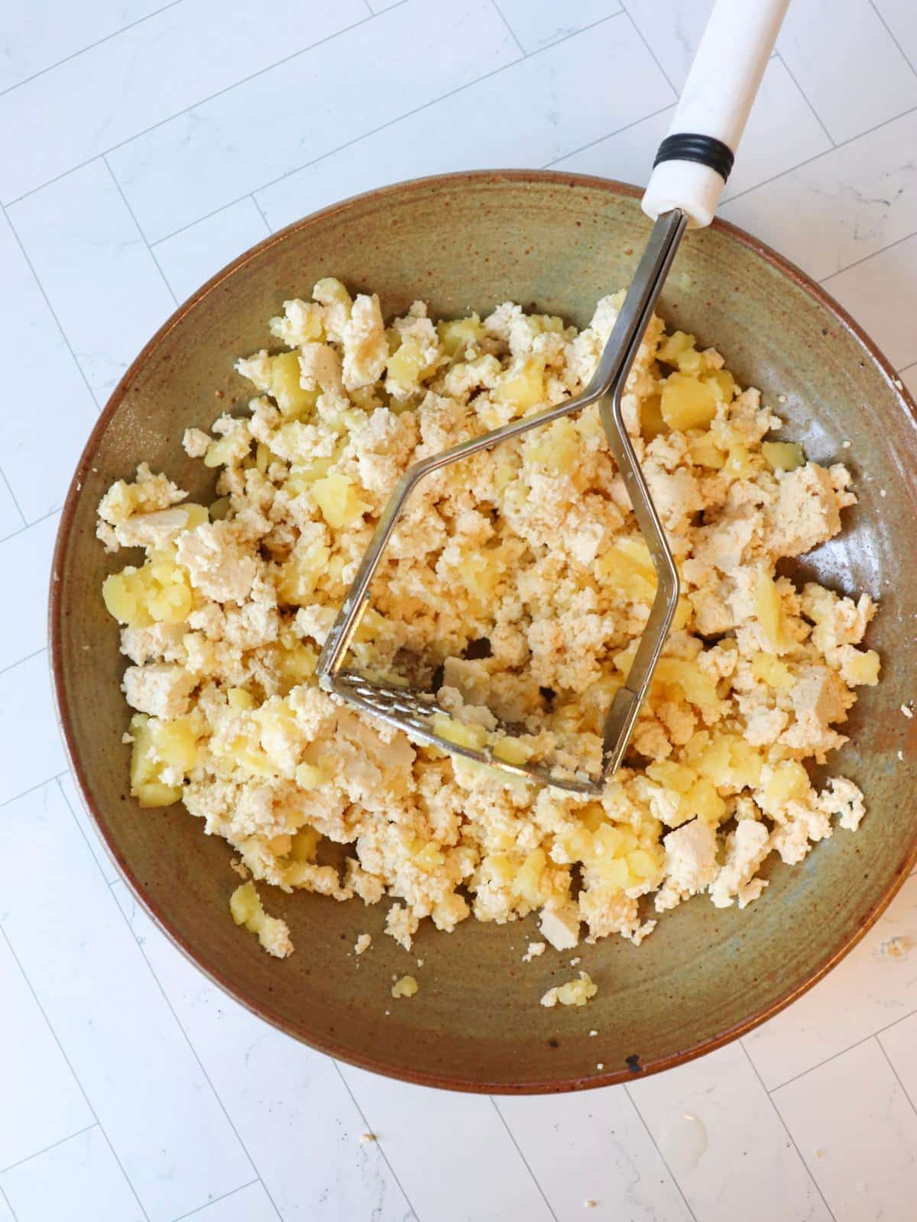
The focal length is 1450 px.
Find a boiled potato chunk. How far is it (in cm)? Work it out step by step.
Location: (148, 767)
Endpoints: (134, 714), (158, 806)
Size in pixels = √((158 - 134)² + (806 - 714)²) = 95 px
Physical size ≈ 3.1 cm
Distance = focal length × physical size / size in pixels = 1450 × 3.1 / 95 = 47.3 cm
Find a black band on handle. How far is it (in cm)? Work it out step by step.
Location: (697, 152)
Endpoints: (659, 146), (733, 159)
Size in pixels = √((733 - 659)² + (159 - 146)²) = 75 px
Physical size ≈ 2.3 cm
Distance = focal length × physical size / size in pixels = 1450 × 2.3 / 75 = 44.5 cm
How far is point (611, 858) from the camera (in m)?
0.480
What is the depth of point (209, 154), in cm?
52.8
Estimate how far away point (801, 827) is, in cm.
48.3
